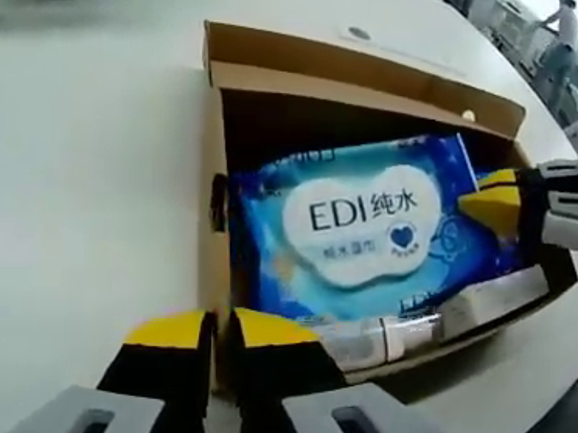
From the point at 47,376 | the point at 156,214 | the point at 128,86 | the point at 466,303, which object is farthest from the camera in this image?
the point at 128,86

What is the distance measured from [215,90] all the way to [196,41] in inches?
9.09

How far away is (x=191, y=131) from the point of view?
26.5 centimetres

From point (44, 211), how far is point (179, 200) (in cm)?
10.2

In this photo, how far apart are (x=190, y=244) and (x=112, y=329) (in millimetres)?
78

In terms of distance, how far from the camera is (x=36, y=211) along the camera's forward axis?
0.18m

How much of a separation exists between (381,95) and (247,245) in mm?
249

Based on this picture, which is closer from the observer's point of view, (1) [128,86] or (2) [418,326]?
(2) [418,326]

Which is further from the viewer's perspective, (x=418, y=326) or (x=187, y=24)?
(x=187, y=24)

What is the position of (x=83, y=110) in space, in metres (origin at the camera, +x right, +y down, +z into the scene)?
(-0.182, -0.091, 0.239)

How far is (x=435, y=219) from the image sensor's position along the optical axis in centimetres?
20.8

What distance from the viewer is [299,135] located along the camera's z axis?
0.690 ft

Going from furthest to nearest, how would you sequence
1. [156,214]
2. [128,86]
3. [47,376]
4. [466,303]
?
[128,86], [156,214], [466,303], [47,376]

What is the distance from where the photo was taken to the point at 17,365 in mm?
134

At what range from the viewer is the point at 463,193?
8.27 inches

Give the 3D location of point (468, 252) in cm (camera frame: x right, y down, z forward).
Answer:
(12.5, 2.8, 20.2)

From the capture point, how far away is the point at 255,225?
0.618 ft

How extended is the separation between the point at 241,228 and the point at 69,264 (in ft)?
0.38

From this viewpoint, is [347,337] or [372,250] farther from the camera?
[372,250]

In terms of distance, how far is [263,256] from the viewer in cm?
18.4

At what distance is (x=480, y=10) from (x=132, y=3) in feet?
13.80

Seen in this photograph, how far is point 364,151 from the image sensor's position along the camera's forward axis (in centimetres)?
21.2

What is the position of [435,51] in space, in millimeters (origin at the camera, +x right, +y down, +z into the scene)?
(317, -313, 563)
